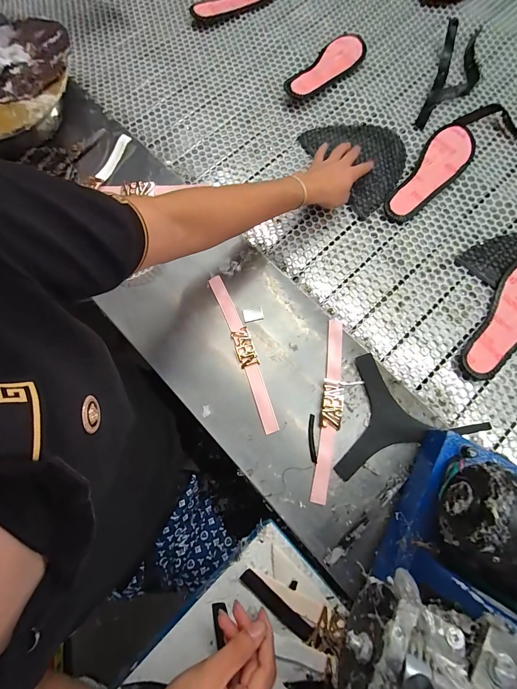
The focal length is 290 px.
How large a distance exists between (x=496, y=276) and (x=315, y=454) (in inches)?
16.21

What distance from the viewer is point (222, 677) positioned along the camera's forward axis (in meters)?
0.263

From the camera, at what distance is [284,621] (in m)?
0.363

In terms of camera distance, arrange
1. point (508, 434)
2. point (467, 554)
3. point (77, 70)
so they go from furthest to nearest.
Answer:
point (77, 70) → point (508, 434) → point (467, 554)

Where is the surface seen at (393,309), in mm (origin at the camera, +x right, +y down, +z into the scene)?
(220, -58, 481)

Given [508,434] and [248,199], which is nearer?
[248,199]

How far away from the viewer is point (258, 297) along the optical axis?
18.24 inches

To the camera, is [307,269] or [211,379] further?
[307,269]

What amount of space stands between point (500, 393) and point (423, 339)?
132mm

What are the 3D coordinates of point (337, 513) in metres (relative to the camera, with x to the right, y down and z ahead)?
(0.105, 0.222, 0.386)

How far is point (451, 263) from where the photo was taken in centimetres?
49.3

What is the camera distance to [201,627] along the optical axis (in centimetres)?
36.3

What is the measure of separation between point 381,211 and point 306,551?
54.3 cm

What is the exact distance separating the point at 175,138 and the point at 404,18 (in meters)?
0.563

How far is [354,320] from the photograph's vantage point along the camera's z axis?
1.567 ft

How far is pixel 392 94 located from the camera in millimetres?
582

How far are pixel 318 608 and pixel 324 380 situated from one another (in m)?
0.279

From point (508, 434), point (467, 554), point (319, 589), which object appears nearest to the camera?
point (467, 554)

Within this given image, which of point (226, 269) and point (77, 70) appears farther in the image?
point (77, 70)

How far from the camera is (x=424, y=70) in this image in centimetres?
59.1

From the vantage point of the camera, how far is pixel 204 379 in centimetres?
43.5

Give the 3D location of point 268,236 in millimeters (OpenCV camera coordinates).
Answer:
(18, -191, 519)

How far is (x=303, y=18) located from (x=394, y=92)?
281 mm
